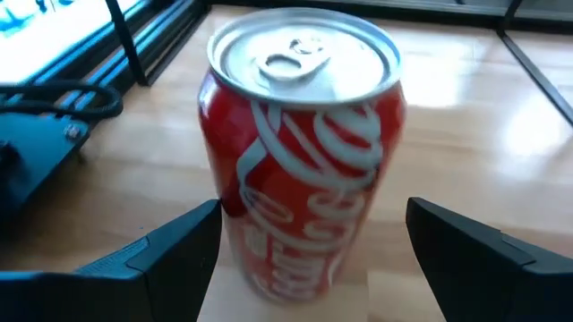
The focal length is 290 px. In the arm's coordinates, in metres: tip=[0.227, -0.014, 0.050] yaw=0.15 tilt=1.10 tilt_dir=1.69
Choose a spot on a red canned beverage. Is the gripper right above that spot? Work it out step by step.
Red canned beverage: pixel (301, 97)
Spot straight below the gripper: (315, 213)
Error right in the image: about -0.010 m
Error up in the image: about -0.006 m (as if seen from straight overhead; perspective puts the point's pixel above the landing spot)
Image right, in the arm's axes = (cos(yaw), sin(yaw)) = (cos(0.15), sin(0.15)) = (0.989, 0.149)
Image up, in the arm's axes = (-sin(yaw), cos(yaw)) = (-0.149, 0.989)
Move = error right * image right + error up * image up = -0.010 * (0.989, 0.149) + (-0.006) * (-0.149, 0.989) = (-0.009, -0.007) m
Goal = tip + move = (0.227, -0.014) + (-0.009, -0.007) = (0.218, -0.021) m
Distance to move = sqrt((-0.009)^2 + (-0.007)^2) = 0.011 m
Lined up (within 0.02 m)? 0.011 < 0.02, so yes
